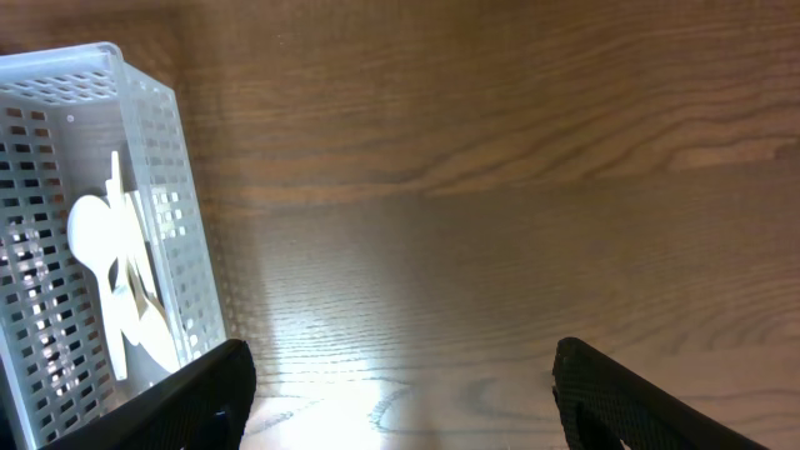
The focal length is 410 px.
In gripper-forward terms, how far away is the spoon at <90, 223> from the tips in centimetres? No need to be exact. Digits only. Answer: 24
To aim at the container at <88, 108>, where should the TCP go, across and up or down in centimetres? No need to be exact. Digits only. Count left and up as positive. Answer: [+26, +2]
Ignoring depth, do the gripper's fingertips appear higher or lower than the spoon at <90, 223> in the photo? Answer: lower
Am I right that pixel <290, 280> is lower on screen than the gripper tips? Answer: no
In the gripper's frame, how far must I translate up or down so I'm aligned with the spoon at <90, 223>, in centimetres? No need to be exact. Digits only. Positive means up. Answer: -7
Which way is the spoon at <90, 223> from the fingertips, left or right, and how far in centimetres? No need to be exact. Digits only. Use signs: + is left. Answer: +26
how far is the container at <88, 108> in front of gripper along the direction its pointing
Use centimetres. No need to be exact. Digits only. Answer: 28
